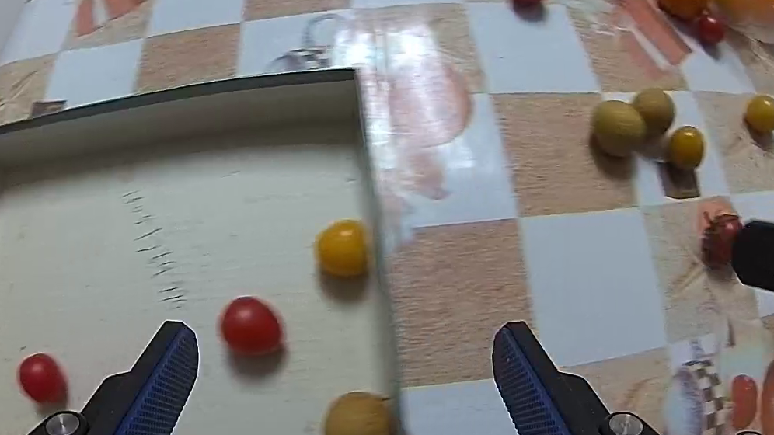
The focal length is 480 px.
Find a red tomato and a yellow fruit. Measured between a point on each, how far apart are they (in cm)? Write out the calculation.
Red tomato: pixel (251, 327), depth ≈ 16.7 cm
Yellow fruit: pixel (687, 148), depth ≈ 18.8 cm
Offset in the image plane ≈ 21.2 cm
Depth offset = 18.8 - 16.7 = 2.1 cm
Distance = √(offset in the image plane² + depth offset²) = √(21.2² + 2.1²) = 21.3 cm
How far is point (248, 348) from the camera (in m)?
0.167
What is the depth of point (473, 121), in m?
0.221
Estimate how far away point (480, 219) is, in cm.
20.1
